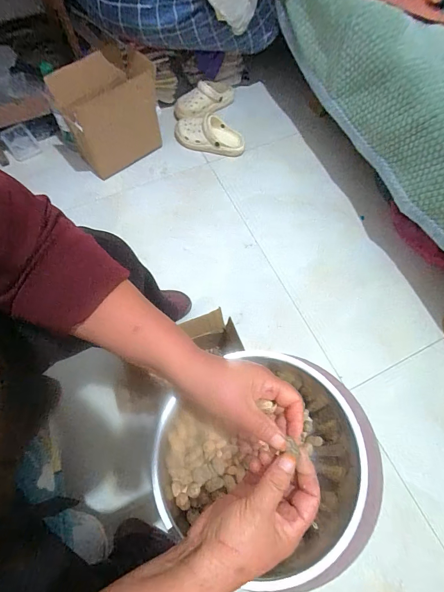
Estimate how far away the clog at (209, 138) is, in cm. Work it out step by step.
Opposite edges: (174, 128), (244, 141)
Actual size ≈ 22.2 cm
Size in pixels = sqrt((244 - 174)^2 + (141 - 128)^2) = 71 px
Focal length ≈ 320 px
Distance from the camera = focal length * actual size / size in pixels = 320 * 22.2 / 71 = 100.1 cm
